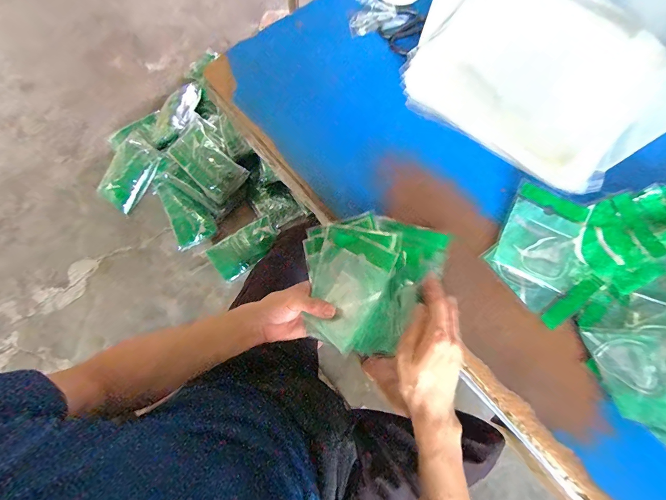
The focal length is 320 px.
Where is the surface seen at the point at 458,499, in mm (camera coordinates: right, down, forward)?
(131, 260, 335)

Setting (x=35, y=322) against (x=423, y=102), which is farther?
(x=35, y=322)

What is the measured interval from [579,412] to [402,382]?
0.244m

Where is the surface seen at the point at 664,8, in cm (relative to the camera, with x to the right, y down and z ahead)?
(54.5, -39.8, 52.9)

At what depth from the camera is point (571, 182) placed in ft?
1.647

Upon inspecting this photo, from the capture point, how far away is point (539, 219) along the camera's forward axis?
474 millimetres

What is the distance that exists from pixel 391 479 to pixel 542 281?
419 mm

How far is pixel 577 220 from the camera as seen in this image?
1.552 feet

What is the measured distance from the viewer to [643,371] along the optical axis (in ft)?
1.327

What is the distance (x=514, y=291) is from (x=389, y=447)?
369mm

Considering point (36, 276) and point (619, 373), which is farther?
point (36, 276)

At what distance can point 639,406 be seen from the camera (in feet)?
1.306

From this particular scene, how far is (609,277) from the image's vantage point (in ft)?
1.467

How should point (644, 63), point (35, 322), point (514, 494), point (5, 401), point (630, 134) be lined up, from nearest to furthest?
point (5, 401) → point (630, 134) → point (644, 63) → point (514, 494) → point (35, 322)

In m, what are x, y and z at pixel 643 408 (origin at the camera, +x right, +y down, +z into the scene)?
(0.384, 0.196, 0.397)

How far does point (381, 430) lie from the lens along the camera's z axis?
2.018ft

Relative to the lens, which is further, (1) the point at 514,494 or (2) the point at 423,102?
(1) the point at 514,494

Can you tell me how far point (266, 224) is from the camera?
3.833ft

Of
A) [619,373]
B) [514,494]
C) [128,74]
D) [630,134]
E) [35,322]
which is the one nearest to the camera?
[619,373]

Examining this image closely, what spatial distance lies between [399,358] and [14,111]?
173.4 centimetres

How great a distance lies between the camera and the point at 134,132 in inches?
47.98

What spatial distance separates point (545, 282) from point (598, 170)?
7.98 inches

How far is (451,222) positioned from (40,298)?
1.399 metres
